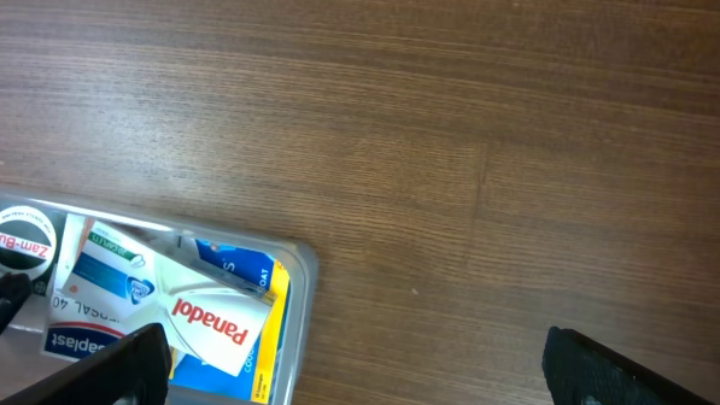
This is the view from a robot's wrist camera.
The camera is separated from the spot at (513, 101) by 11.2 inches.
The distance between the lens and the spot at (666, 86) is 10.8 inches.
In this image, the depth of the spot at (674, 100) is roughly 10.7 inches.
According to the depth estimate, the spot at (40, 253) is 11.1 inches from the camera.
